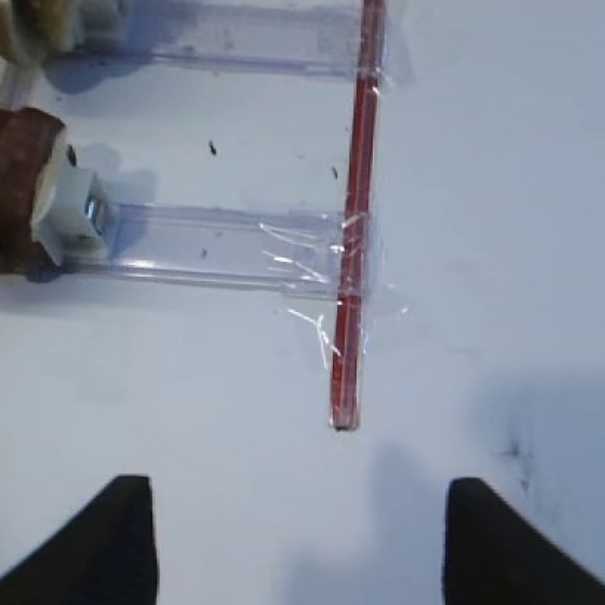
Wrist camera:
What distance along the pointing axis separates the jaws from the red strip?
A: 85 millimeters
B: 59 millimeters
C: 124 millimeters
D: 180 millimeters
D
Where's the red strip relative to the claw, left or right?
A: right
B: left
A
